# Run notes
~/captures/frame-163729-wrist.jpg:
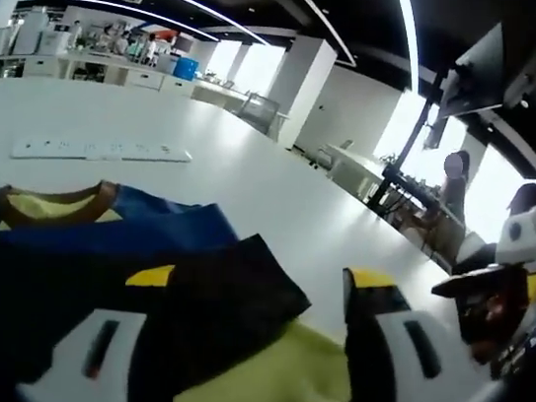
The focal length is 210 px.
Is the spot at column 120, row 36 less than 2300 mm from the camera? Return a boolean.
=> False
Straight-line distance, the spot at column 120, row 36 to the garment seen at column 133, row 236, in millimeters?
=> 6190
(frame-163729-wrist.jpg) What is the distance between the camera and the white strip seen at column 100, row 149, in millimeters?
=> 216
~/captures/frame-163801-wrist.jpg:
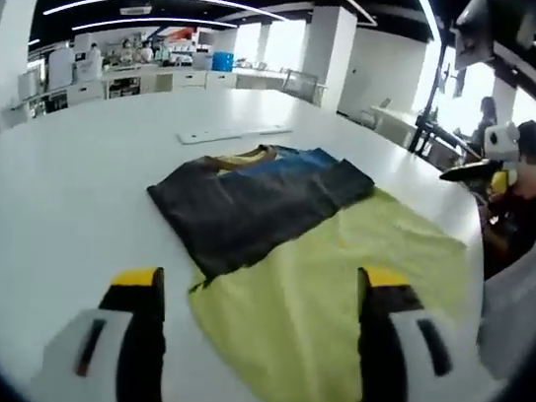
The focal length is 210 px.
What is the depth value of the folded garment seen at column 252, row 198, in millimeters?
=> 264
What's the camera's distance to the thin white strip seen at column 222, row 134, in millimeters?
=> 432
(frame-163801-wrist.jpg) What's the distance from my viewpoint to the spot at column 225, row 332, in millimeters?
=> 136
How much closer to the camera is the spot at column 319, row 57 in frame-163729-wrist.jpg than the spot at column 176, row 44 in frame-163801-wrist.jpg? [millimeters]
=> 693
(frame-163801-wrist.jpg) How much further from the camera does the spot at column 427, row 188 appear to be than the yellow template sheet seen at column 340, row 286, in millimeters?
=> 239
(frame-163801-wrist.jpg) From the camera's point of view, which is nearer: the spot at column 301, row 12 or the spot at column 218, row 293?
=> spot at column 218, row 293
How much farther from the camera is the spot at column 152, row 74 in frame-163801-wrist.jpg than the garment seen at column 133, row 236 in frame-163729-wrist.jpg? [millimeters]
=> 1597
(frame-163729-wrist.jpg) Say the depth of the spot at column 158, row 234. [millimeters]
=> 164
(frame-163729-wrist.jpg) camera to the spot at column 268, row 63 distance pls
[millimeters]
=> 4801
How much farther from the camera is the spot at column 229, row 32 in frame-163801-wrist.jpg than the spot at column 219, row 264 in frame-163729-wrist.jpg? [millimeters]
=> 5183
